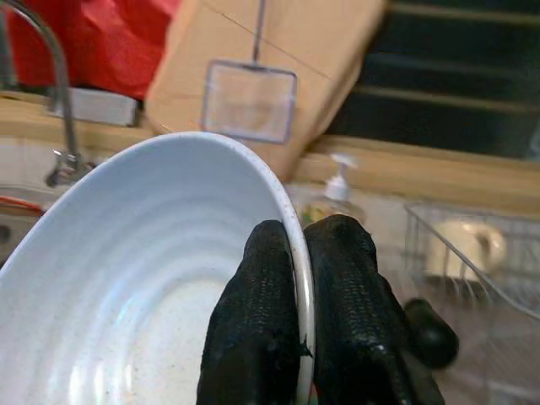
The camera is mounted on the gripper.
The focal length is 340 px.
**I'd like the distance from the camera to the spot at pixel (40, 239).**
16 cm

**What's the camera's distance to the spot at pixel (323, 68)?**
50 cm

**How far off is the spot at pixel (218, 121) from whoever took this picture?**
49 cm

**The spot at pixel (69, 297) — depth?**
16 cm

